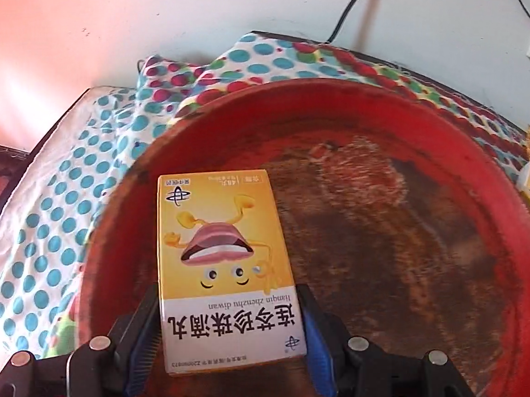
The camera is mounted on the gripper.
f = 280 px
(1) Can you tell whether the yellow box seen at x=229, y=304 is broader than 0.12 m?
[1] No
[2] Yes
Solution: [1]
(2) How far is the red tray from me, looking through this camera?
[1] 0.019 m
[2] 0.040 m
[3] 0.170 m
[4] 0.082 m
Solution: [3]
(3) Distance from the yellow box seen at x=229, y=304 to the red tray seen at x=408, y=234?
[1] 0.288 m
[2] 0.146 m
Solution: [2]
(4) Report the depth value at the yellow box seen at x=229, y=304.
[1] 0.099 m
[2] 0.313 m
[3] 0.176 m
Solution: [1]
